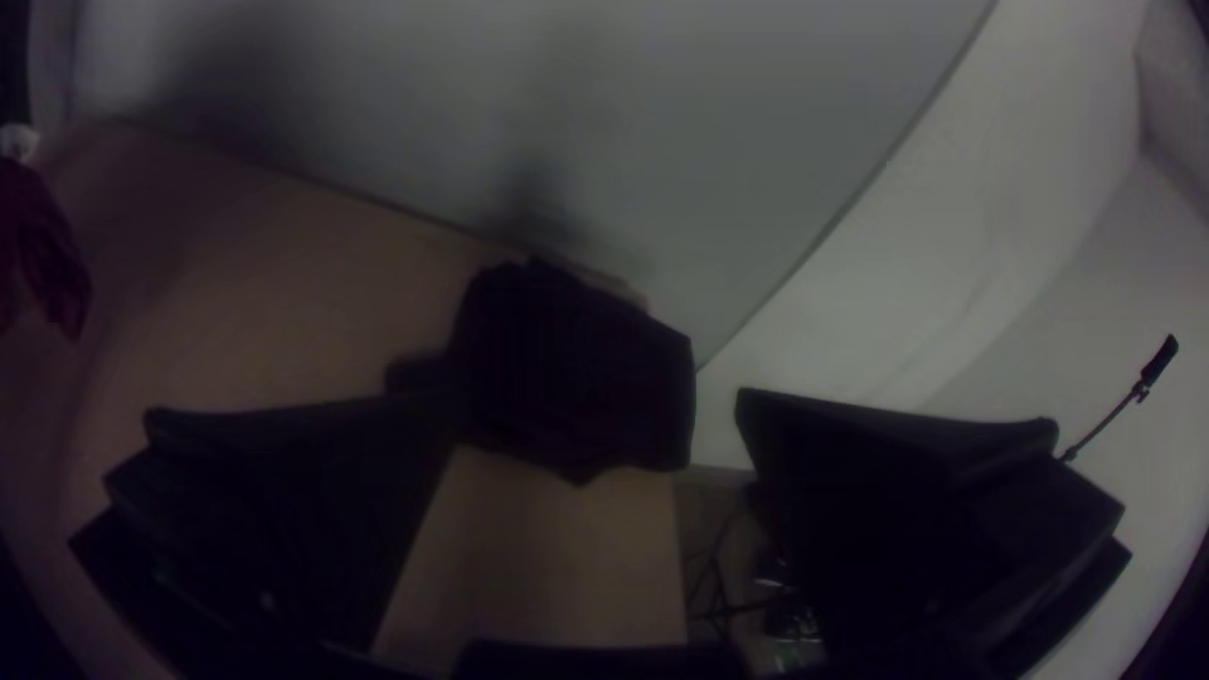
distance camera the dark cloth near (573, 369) 44.8cm
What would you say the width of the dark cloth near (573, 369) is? 27.9cm
